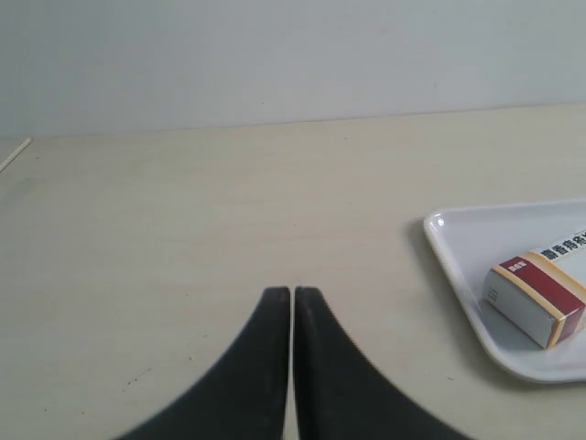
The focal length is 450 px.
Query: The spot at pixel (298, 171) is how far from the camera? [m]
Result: 0.550 m.
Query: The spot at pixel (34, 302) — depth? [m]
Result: 0.389 m.
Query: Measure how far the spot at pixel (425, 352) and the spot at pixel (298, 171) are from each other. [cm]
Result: 28.3 cm.
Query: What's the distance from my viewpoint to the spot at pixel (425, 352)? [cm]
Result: 32.0 cm.
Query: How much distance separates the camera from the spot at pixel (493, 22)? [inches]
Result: 23.6 in.
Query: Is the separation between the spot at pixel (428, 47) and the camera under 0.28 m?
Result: No.
